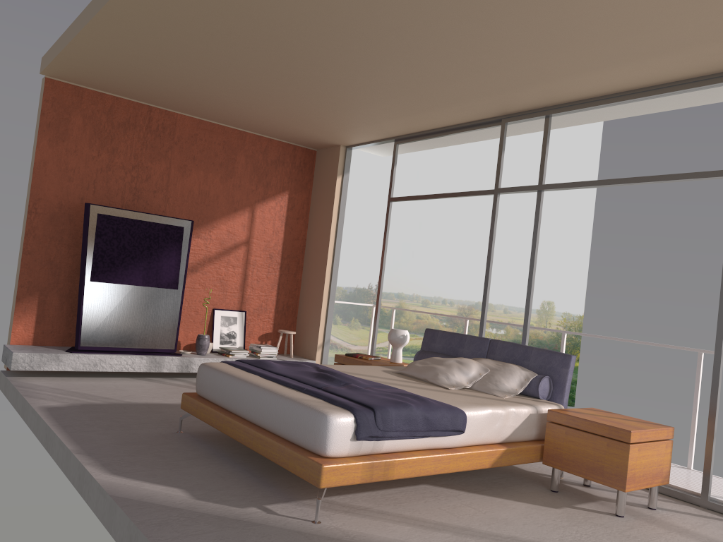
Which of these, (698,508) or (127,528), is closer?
(127,528)

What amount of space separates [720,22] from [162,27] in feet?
13.1

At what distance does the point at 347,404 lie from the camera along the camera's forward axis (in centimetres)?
362

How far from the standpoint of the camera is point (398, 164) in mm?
25344

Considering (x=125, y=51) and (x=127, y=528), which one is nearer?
(x=127, y=528)

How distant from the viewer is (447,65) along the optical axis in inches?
202

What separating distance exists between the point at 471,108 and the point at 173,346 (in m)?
4.19

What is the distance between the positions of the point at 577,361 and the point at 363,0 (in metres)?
23.0

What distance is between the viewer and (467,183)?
2521cm

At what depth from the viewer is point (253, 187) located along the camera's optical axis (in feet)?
27.0

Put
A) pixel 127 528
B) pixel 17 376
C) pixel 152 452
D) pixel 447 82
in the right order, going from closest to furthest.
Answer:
pixel 127 528, pixel 152 452, pixel 447 82, pixel 17 376

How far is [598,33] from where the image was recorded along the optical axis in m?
4.23

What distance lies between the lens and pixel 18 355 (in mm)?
6129

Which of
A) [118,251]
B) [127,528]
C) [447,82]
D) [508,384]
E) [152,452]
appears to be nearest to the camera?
[127,528]

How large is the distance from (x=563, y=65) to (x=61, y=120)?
5.20 m

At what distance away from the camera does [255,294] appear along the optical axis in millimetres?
8320

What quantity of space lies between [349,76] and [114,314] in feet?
11.8

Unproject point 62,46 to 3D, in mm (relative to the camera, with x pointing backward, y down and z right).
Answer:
(-5816, -2082, -2777)

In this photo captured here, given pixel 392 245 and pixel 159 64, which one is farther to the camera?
pixel 392 245

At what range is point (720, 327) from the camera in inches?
175

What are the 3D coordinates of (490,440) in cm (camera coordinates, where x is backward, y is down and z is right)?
(-423, 115, 87)

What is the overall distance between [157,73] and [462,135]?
336 cm

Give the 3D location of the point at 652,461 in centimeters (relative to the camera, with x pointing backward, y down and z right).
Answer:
(-412, 125, 192)
